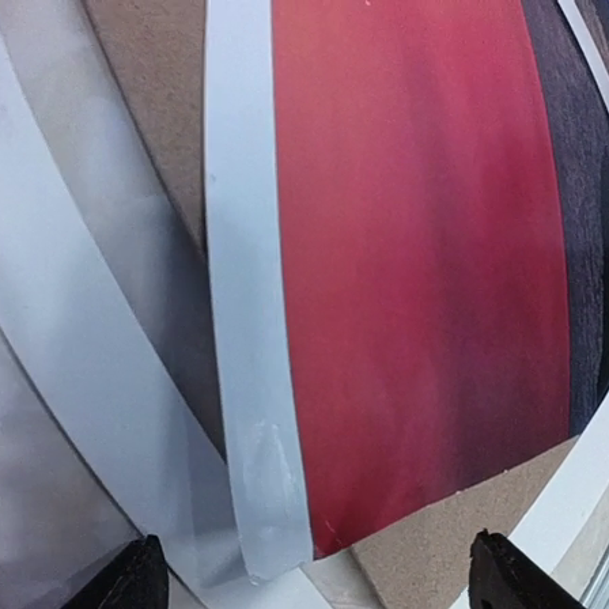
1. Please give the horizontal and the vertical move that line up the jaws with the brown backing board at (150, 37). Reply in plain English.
Move 3.7 centimeters to the left and 10.6 centimeters up.
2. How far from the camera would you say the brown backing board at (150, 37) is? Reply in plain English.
The brown backing board at (150, 37) sits about 9.2 centimeters away.
